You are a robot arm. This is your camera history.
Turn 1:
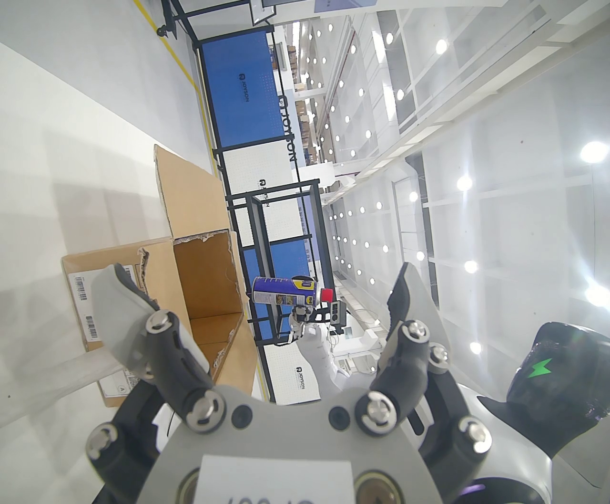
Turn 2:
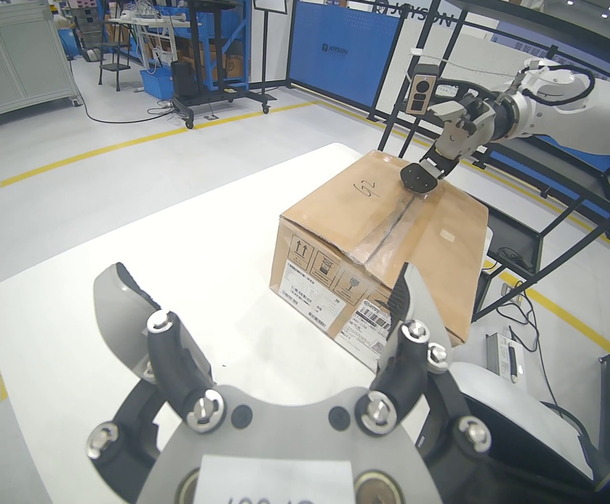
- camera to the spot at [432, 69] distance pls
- Roughly 31.3cm.
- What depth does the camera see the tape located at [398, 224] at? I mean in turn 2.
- Roughly 30.8cm.
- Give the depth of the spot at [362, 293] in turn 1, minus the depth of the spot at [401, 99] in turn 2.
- 626.7cm.
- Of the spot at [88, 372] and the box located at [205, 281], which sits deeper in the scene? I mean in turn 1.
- The box located at [205, 281].
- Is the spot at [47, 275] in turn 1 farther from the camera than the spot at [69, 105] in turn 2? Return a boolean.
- False
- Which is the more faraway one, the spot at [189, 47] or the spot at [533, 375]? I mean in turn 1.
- The spot at [189, 47].
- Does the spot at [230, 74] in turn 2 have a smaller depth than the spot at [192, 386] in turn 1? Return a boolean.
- False
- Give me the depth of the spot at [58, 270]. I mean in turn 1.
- Roughly 29.3cm.
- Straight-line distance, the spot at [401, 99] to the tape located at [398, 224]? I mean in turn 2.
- Roughly 79.1cm.
